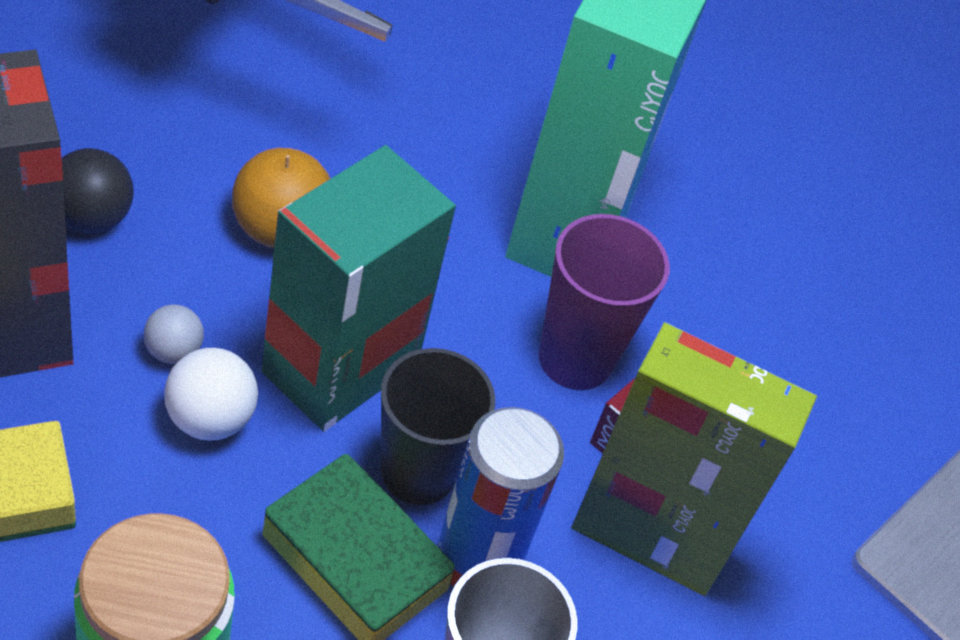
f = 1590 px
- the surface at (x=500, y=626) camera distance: 89.7 cm
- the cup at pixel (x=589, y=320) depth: 99.2 cm
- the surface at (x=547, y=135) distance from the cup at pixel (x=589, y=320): 12.5 cm
